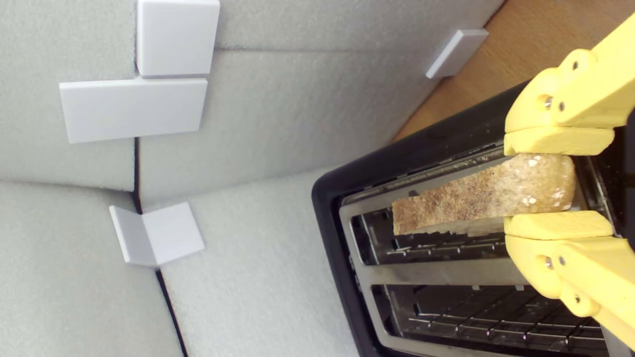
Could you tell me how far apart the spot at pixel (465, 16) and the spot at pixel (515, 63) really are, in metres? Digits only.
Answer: 0.088
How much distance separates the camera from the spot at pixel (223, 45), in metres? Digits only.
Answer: 0.280
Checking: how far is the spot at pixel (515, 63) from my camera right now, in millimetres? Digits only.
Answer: 435
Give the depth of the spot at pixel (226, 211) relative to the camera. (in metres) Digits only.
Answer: 0.435
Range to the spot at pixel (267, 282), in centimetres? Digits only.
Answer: 42.1
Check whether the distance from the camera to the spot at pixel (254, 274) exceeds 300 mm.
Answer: yes
